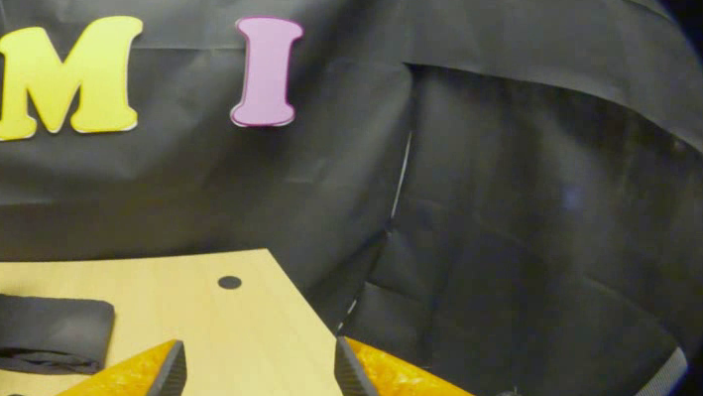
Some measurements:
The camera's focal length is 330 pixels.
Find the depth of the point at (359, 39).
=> 77.5 cm
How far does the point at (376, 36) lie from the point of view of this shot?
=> 79.4 cm
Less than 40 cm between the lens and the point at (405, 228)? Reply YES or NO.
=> NO
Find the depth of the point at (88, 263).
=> 56.0 cm
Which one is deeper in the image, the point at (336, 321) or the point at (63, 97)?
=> the point at (336, 321)
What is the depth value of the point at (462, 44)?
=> 71.1 cm
